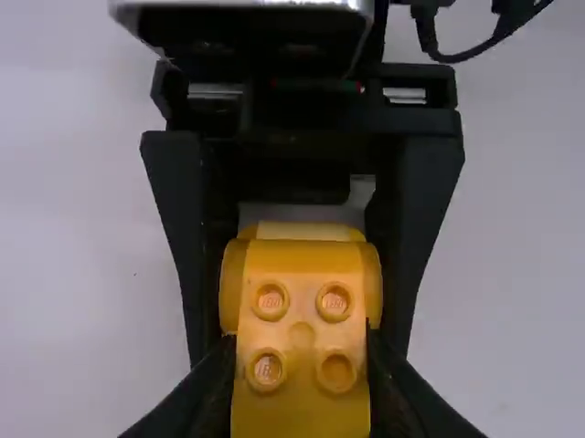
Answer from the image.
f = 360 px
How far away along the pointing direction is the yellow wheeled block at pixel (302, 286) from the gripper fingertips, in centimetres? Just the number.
0.7
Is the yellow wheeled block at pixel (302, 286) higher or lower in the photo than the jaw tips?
higher
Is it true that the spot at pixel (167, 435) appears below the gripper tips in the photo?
yes
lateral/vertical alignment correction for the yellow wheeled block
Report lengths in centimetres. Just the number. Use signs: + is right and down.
[+0.0, -1.6]
